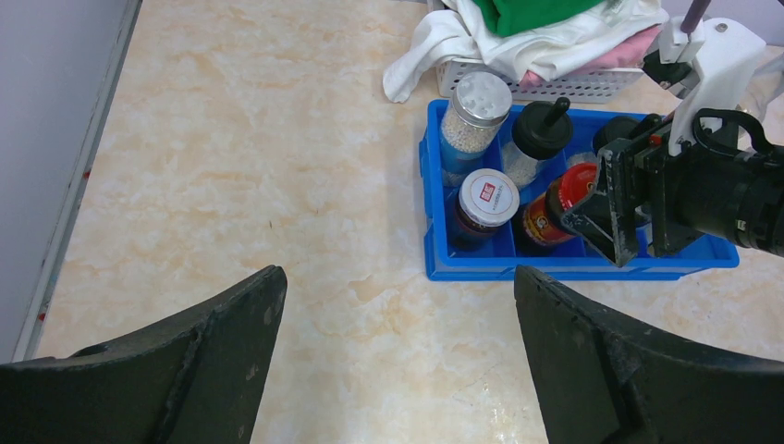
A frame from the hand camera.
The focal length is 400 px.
For alignment with the red-capped jar, the direction of travel is right.
Projected onto the approach axis, the distance from the fingertips to the red-capped jar comes to 7.5 inches.
